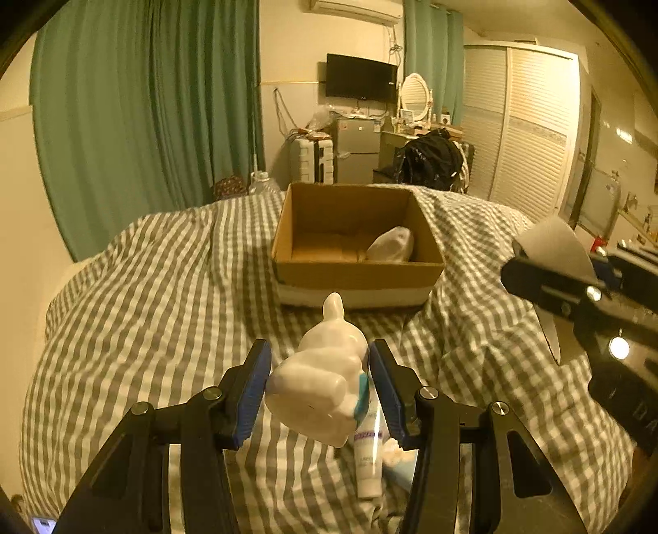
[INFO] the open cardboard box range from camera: 46.1cm
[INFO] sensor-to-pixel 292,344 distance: 31.4cm
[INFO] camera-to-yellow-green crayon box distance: no yellow-green crayon box in view
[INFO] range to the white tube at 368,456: 17.7cm
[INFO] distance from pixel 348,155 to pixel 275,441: 204.2cm
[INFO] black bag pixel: 432,160
